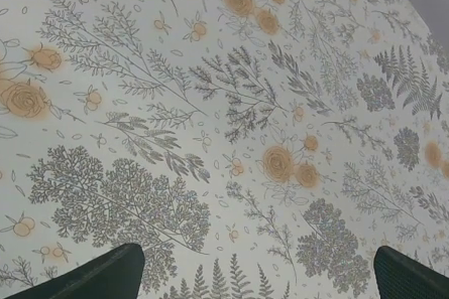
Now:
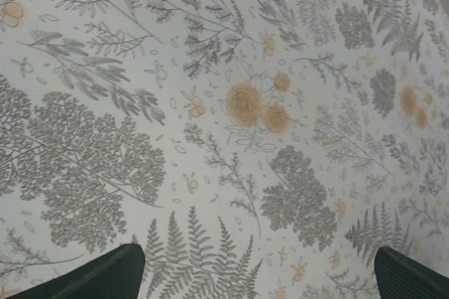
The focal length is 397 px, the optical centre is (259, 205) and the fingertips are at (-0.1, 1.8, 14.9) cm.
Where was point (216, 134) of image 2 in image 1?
[253, 190]
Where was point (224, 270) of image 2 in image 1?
out of view
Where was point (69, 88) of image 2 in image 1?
[133, 155]
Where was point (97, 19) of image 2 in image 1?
[156, 100]
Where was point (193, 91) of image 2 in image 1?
[233, 153]
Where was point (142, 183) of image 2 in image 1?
[191, 233]
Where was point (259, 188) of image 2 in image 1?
[294, 237]
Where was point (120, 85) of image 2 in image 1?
[173, 151]
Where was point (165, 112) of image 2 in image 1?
[210, 172]
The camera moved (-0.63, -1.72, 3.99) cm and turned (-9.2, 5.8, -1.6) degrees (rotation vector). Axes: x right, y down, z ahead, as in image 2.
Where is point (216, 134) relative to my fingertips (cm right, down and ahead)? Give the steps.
In image 1: (253, 190)
Lens distortion: small
Corrected for the turn = (253, 190) rotated by (9.2, -5.8, 1.6) degrees = (213, 124)
Shift in y = 124 − 134 = -10 px
Pixels from centre = 124 − 205 = -81 px
Depth = (focal length × move down − pixels from centre × move ahead) ÷ shift = (397 × (-1.72) − (-81) × 3.99) ÷ (-10) = (-682.84 − (-323.19)) ÷ (-10) = -359.65 ÷ (-10) = 36.0 cm
Right of the camera = (x − centre x) × depth ÷ focal length = (216 − 259) × 36.0 ÷ 397 = -3.9 cm
Down from the camera = (y − centre y) × depth ÷ focal length = (134 − 205) × 36.0 ÷ 397 = -6.4 cm
From the fingertips = (right, down, depth) − fingertips = (-3.9, -6.4, 36.0) − (-0.1, 1.8, 14.9) = (-3.8, -8.2, 21.1) cm
Is that point where the fingertips would close? no
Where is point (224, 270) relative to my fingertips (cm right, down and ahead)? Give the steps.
In image 1: out of view, so can't triangulate
Depth by eye ≈ 36.9 cm
Right of the camera = (x − centre x) × depth ÷ focal length = (224 − 259) × 36.9 ÷ 397 = -3.3 cm
Down from the camera = (y − centre y) × depth ÷ focal length = (270 − 205) × 36.9 ÷ 397 = 6.0 cm
From the fingertips = (right, down, depth) − fingertips = (-3.3, 6.0, 36.9) − (-0.1, 1.8, 14.9) = (-3.2, 4.2, 22.0) cm
Is that point where the fingertips would close? no
